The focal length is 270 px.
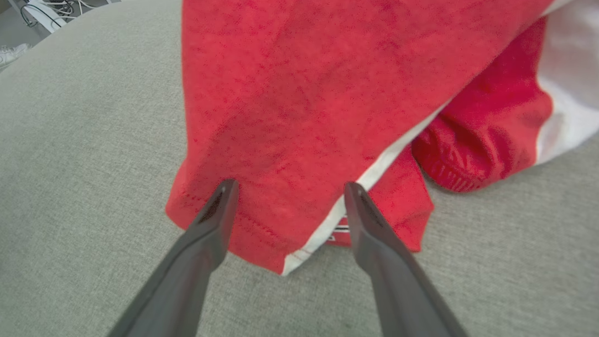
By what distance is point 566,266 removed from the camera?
4.70 inches

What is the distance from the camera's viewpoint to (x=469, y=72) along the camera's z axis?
3.90 inches

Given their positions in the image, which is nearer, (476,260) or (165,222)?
(476,260)

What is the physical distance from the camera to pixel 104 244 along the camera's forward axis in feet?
0.558

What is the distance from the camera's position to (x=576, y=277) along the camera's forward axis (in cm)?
11.7

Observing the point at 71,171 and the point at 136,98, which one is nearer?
the point at 71,171

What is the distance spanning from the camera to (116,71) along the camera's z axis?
284 mm

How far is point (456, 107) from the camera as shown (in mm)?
125

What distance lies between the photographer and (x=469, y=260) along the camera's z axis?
128mm

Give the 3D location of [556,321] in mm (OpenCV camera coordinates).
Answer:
(109, 65, 110)

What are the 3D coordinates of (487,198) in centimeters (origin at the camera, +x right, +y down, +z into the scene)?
(9.9, 1.6, 14.2)

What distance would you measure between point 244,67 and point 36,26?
6.977 ft

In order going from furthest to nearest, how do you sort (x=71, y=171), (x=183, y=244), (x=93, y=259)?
(x=71, y=171) > (x=93, y=259) > (x=183, y=244)

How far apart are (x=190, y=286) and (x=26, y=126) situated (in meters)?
0.327

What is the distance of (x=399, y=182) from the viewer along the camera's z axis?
12.6 cm

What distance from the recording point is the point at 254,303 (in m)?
0.136

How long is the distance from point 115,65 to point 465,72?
34.1cm

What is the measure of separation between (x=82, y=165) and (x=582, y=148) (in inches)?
13.45

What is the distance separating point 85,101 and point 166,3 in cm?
22.6

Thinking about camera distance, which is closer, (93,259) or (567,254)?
(567,254)

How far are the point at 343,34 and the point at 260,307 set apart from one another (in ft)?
0.418

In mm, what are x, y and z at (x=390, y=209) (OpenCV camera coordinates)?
(41, 18, 122)

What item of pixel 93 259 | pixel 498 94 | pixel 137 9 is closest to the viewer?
pixel 498 94
